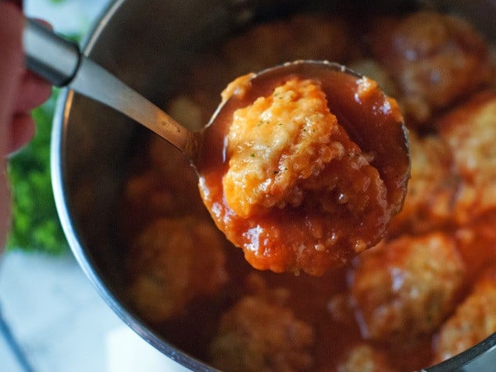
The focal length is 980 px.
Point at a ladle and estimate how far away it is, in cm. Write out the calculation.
Location: (188, 141)
Opposite edges: (26, 60), (404, 135)
Apparent span = √((404 - 26)² + (135 - 60)²) = 385 px
Real span ≈ 15.5 cm
Distance = focal length × real span / apparent span = 980 × 15.5 / 385 = 39.5 cm
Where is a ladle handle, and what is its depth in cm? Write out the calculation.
Location: (98, 84)
Opposite edges: (23, 35), (196, 148)
Apparent span = √((196 - 23)² + (148 - 35)²) = 207 px
Real span ≈ 7.9 cm
Distance = focal length × real span / apparent span = 980 × 7.9 / 207 = 37.4 cm
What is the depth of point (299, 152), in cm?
36.7
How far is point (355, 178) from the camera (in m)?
0.370
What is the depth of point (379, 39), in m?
0.533
